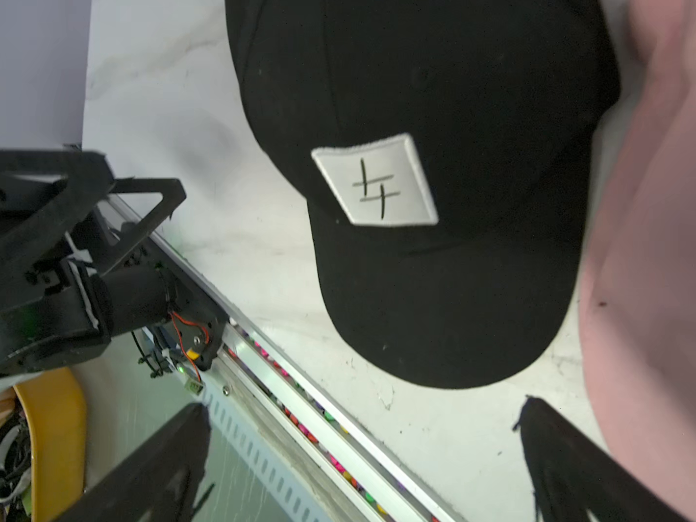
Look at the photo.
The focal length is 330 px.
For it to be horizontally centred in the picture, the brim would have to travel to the left.
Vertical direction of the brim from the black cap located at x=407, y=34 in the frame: down
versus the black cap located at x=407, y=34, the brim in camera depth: farther
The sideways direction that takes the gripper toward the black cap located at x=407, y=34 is right.
